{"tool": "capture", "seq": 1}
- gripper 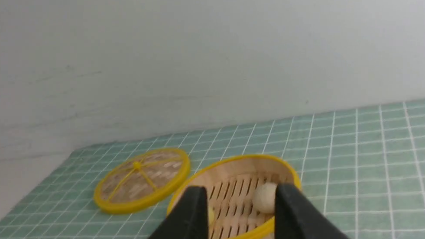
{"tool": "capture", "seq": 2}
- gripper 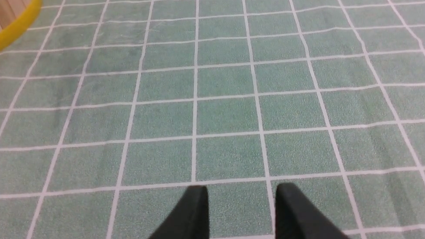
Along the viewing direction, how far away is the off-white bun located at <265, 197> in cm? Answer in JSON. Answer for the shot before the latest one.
{"value_cm": 61.7}
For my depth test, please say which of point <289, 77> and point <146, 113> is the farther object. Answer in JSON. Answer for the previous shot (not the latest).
{"value": "point <146, 113>"}
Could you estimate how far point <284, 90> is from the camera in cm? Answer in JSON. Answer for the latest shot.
{"value_cm": 31.0}
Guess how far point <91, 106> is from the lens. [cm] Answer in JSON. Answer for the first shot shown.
{"value_cm": 112.7}
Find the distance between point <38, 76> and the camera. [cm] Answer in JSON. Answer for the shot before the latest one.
{"value_cm": 111.8}
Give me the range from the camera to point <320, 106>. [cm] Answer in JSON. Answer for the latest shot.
{"value_cm": 29.5}
